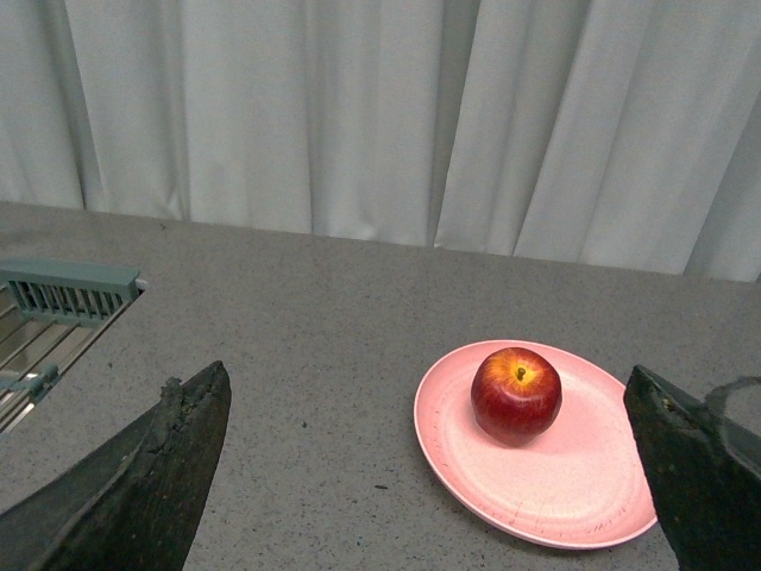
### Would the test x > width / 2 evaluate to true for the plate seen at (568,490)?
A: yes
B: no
A

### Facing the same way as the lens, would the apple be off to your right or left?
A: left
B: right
B

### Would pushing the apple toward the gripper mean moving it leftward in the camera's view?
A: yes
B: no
A

